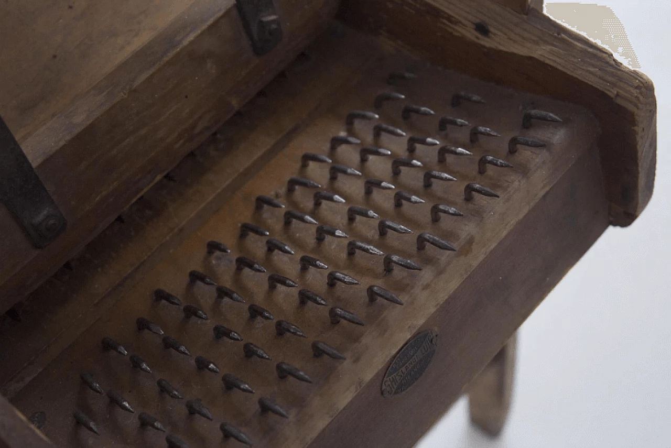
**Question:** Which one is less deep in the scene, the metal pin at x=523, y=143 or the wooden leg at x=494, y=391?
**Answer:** metal pin

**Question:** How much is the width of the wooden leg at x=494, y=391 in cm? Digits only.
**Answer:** 4.2

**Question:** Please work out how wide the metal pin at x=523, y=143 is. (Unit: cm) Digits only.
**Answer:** 0.6

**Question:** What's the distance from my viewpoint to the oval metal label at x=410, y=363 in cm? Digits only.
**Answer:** 93.0

